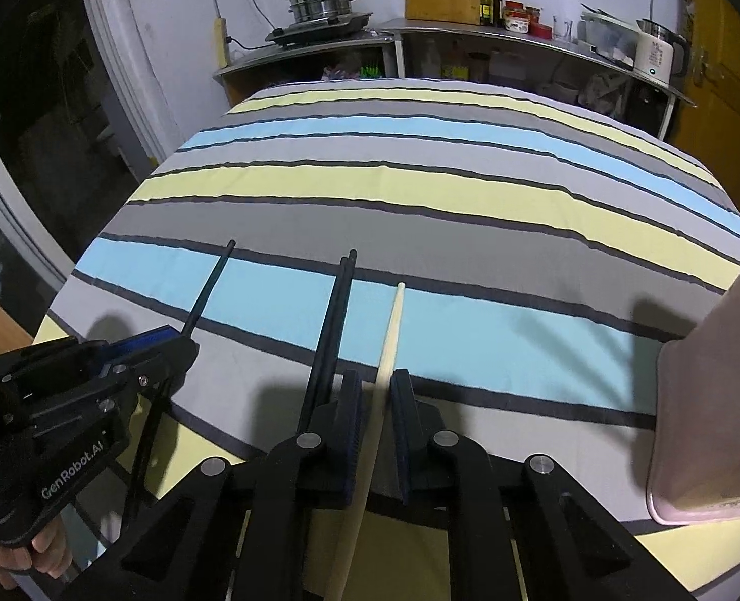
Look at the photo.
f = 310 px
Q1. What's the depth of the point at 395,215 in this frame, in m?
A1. 0.184m.

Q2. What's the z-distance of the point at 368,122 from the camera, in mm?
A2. 272mm.

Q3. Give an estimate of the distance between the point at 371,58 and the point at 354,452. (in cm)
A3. 117.7cm.

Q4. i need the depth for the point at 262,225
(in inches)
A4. 7.8in.

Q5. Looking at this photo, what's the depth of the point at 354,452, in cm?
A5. 7.8cm.

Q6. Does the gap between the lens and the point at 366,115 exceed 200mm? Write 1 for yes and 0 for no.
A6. 1

